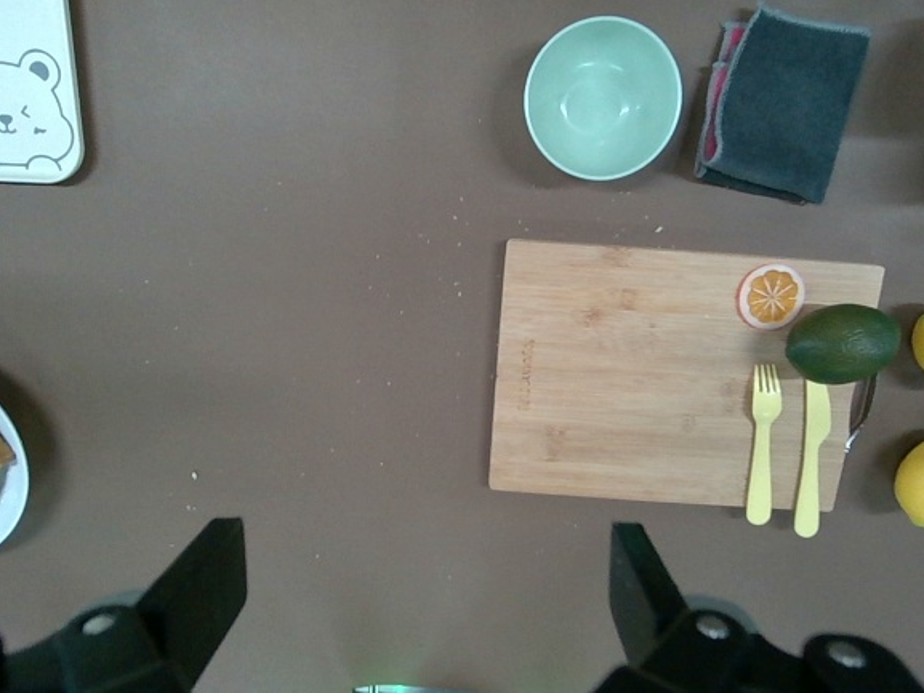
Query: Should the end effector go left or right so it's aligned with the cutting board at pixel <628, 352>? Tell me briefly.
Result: From what I can see, right.
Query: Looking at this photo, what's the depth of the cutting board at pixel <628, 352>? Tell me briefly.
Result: Close to 55.4 centimetres.
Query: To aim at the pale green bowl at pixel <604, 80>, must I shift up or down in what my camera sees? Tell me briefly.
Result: Shift up, then it points at the pale green bowl at pixel <604, 80>.
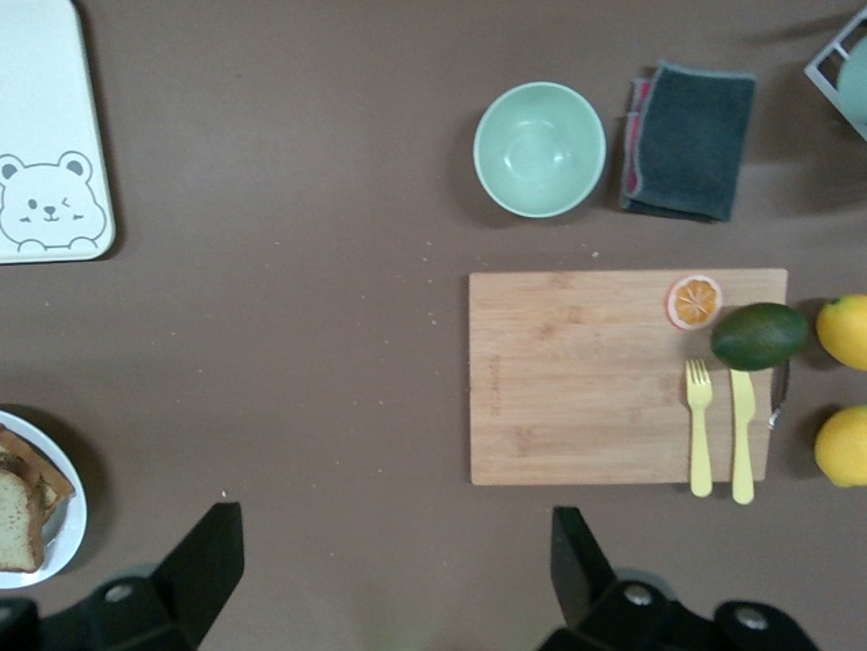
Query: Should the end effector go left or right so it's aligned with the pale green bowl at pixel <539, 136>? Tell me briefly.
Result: From what I can see, right.
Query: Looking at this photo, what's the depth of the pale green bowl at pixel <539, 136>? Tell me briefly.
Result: Close to 51.2 centimetres.
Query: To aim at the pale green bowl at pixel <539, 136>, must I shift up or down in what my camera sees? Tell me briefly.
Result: Shift up, then it points at the pale green bowl at pixel <539, 136>.
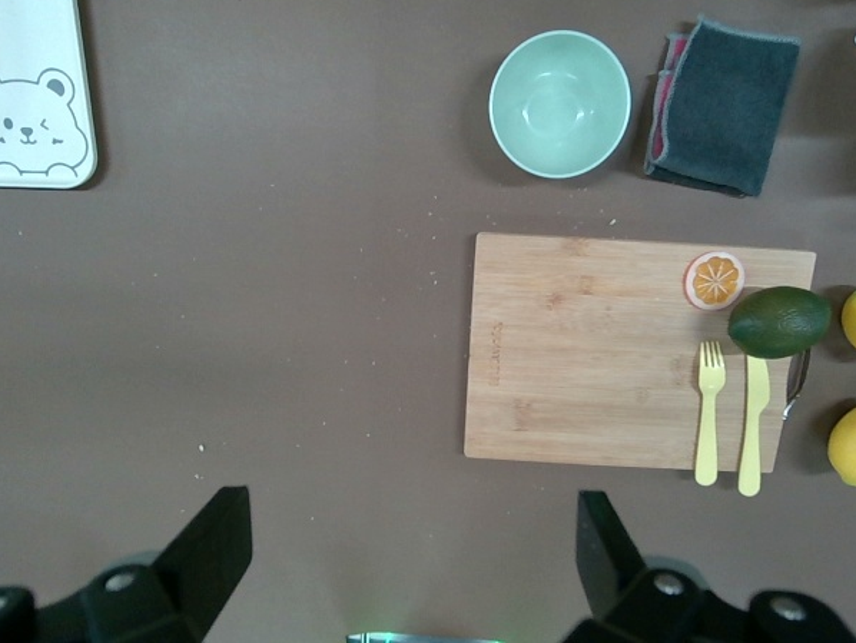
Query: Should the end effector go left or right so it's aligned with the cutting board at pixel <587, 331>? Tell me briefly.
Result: From what I can see, right.
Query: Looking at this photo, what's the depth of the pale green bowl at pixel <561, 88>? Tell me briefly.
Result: Close to 49.9 centimetres.
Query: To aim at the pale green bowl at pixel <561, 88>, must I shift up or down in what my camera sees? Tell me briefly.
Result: Shift up, then it points at the pale green bowl at pixel <561, 88>.
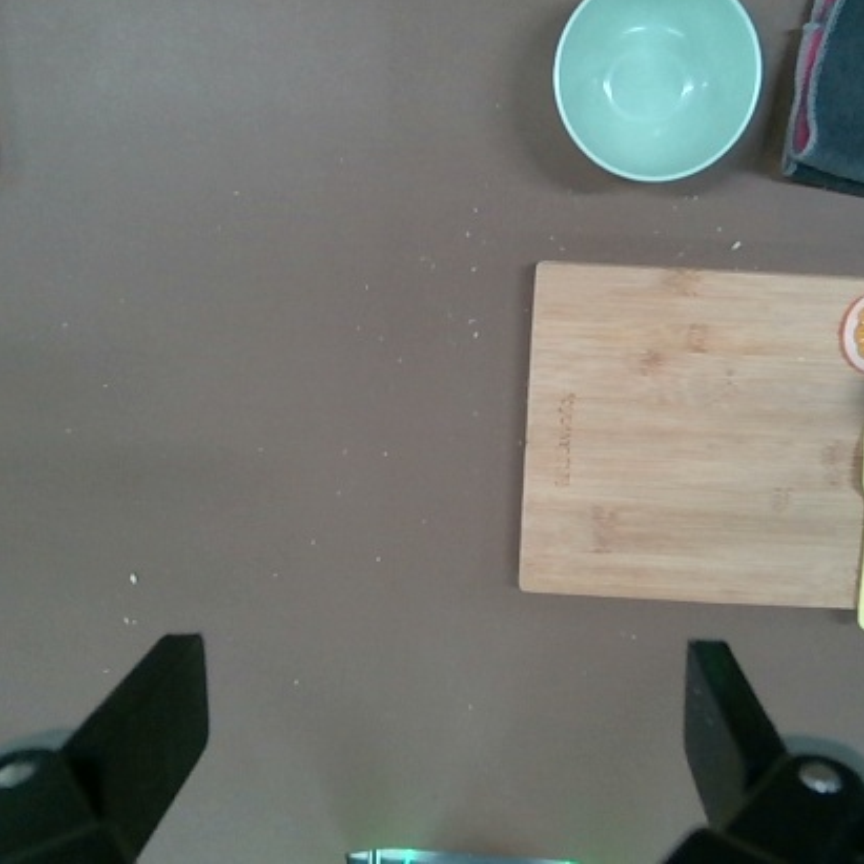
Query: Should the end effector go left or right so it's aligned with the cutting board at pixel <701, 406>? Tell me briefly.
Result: From what I can see, right.
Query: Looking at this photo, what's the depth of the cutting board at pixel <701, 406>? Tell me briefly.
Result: Close to 55.2 centimetres.
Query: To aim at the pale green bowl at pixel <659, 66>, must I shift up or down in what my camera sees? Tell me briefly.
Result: Shift up, then it points at the pale green bowl at pixel <659, 66>.
